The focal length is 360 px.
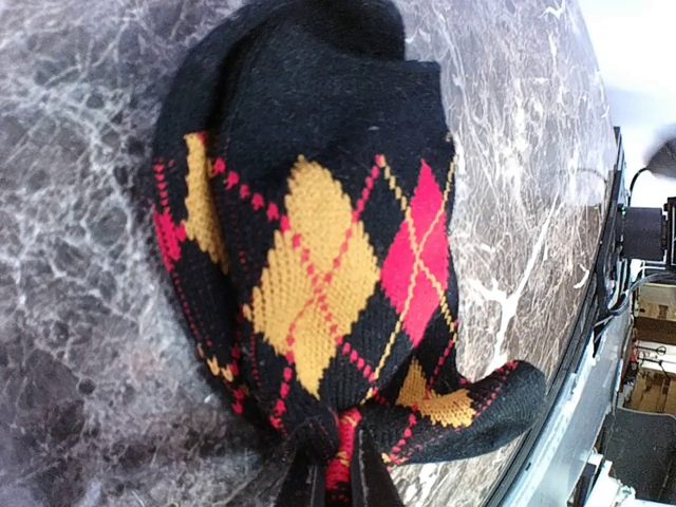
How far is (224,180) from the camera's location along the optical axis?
0.217ft

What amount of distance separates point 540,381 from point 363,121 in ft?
0.300

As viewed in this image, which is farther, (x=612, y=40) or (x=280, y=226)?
(x=612, y=40)

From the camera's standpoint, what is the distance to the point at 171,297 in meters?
0.070

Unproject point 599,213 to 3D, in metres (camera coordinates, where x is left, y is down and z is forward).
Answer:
(-0.278, -0.042, 0.300)

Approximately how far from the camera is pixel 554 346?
0.730 ft

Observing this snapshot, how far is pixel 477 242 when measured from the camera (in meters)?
0.139

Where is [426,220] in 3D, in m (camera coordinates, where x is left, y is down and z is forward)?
(-0.027, -0.009, 0.097)

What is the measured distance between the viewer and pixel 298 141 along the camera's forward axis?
7.5 cm

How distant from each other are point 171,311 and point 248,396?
0.090ft

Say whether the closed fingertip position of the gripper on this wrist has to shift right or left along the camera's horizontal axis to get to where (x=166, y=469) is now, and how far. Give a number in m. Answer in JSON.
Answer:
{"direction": "left", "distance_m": 0.041}

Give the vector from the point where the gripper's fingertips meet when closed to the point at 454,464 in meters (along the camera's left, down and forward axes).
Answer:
(-0.059, 0.048, 0.056)

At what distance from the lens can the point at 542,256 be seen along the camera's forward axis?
0.188 meters

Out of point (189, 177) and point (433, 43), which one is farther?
point (433, 43)

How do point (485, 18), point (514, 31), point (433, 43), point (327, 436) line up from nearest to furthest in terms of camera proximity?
point (327, 436) → point (433, 43) → point (485, 18) → point (514, 31)

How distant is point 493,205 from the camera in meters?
0.146

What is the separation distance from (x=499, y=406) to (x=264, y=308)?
7.2cm

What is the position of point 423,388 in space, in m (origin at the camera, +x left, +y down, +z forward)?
(-0.030, 0.042, 0.108)

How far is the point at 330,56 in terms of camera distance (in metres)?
0.079

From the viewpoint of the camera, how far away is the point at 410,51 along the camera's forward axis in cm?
10.9

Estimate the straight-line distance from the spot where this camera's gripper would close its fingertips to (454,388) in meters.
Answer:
0.048

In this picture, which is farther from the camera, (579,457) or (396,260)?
(579,457)

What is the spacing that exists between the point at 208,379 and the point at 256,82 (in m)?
0.065

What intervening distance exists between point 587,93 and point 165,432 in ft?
1.351

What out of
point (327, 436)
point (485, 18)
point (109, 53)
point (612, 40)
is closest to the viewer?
point (109, 53)

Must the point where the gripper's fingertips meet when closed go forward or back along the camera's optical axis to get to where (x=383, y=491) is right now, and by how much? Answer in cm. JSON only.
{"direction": "back", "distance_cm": 3.1}

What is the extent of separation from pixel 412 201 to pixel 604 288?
336mm
